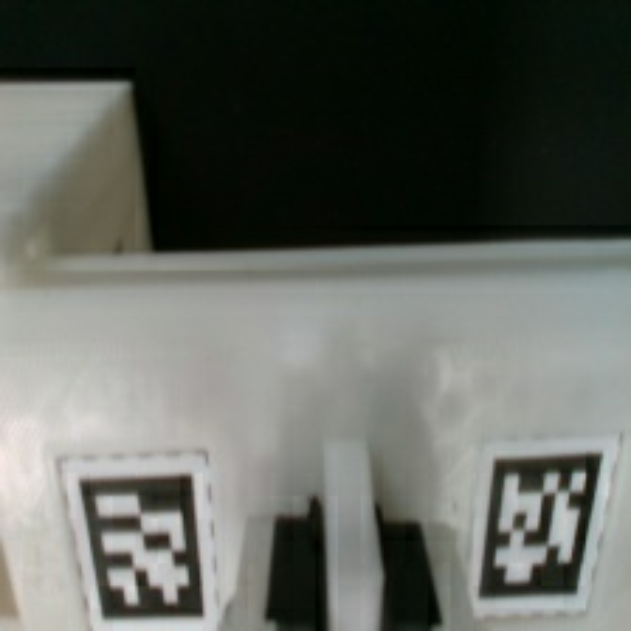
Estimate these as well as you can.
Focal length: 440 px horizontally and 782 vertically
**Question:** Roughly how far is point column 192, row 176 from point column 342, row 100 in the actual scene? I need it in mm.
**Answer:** Approx. 44 mm.

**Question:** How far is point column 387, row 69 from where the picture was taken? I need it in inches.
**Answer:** Approx. 4.7 in.

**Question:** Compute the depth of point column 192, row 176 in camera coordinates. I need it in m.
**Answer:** Approx. 0.126 m.

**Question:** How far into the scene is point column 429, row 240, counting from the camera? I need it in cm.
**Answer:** Approx. 13.3 cm.

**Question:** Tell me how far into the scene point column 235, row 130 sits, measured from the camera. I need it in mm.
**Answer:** Approx. 123 mm.

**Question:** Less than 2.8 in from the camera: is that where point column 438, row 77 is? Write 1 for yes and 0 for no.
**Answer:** 0

